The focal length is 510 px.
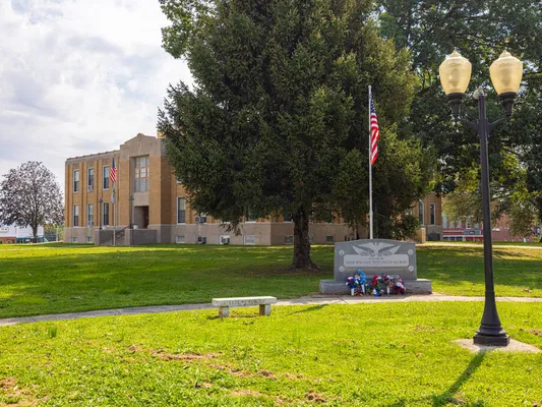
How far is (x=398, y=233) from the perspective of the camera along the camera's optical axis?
19.6 meters

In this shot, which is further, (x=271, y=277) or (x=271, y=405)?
(x=271, y=277)

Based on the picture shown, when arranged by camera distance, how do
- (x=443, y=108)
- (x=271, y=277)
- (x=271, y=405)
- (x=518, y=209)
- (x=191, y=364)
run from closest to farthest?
(x=271, y=405), (x=191, y=364), (x=271, y=277), (x=443, y=108), (x=518, y=209)

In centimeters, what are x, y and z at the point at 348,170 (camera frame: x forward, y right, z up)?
(1566, 237, 101)

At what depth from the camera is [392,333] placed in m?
7.28

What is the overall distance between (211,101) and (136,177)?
3458 cm

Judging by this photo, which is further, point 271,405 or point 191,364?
point 191,364

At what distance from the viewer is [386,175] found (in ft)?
54.4

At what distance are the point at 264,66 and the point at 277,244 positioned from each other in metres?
23.5

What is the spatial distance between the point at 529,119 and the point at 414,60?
21.3 ft

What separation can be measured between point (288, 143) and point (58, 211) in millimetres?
68973

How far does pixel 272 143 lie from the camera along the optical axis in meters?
16.3

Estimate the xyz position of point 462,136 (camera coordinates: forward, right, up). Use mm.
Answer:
(27020, 10180, 3547)

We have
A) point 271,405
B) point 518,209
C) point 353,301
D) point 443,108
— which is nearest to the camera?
point 271,405

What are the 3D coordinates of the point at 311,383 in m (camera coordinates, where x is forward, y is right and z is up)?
(5.09, 0.41, -1.79)

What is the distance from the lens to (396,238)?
65.2 ft

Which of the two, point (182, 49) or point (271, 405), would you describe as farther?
point (182, 49)

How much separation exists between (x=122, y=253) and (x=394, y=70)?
18455 millimetres

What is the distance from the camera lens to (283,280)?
49.1 feet

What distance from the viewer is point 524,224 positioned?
179 ft

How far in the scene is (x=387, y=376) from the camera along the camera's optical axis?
17.3 feet

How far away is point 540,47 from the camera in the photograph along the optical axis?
25.2 meters

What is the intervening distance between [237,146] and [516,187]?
24.4 m
